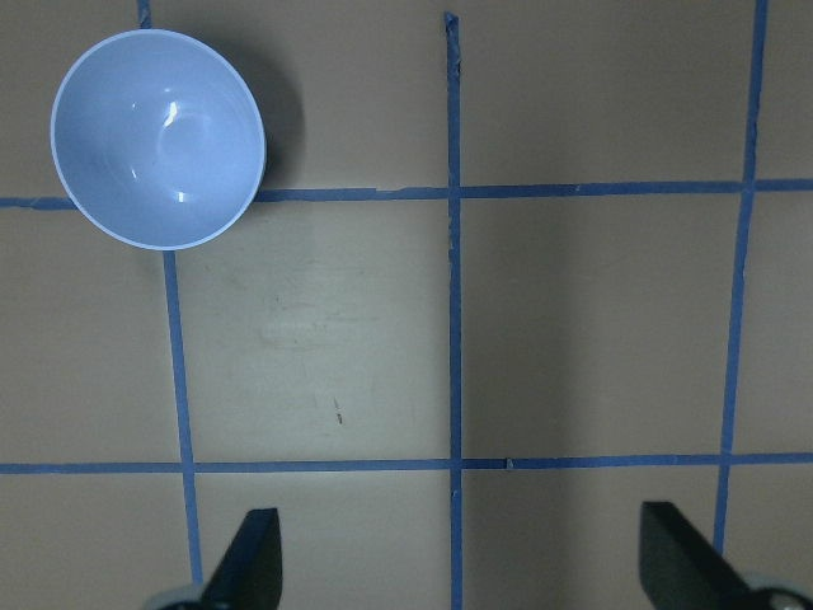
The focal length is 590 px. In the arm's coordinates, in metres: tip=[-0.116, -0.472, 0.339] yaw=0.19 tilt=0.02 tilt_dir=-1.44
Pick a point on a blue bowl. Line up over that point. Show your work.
Blue bowl: at (159, 136)
Where the gripper would land: (427, 319)
Offset right in the picture ≈ -0.210 m
Offset up in the picture ≈ 0.154 m
Picture right, in the arm's axes = (cos(yaw), sin(yaw)) = (cos(0.19), sin(0.19)) = (0.982, 0.189)
Picture up, in the arm's axes = (-sin(yaw), cos(yaw)) = (-0.189, 0.982)
Move = offset right × picture right + offset up × picture up = -0.210 × (0.982, 0.189) + 0.154 × (-0.189, 0.982) = (-0.235, 0.112) m
Target = tip + move = (-0.116, -0.472) + (-0.235, 0.112) = (-0.351, -0.360) m
Distance to move = √((-0.235)² + 0.112²) = 0.260 m
Lined up already (within 0.02 m)? 0.260 ≥ 0.02, so no
